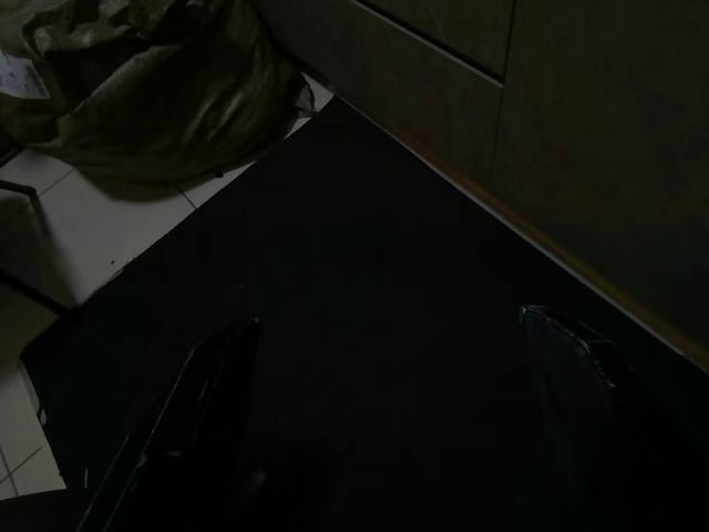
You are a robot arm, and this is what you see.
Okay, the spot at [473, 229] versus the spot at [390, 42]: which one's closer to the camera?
The spot at [390, 42]
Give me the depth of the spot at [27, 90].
~0.735 meters
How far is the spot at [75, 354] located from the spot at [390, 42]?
~0.874 meters
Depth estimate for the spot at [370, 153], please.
~0.956 meters
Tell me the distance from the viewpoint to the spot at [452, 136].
~0.742 meters
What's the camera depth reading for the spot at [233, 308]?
~0.873 meters
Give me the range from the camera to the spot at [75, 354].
~0.925 meters
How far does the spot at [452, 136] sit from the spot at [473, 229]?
~0.183 meters
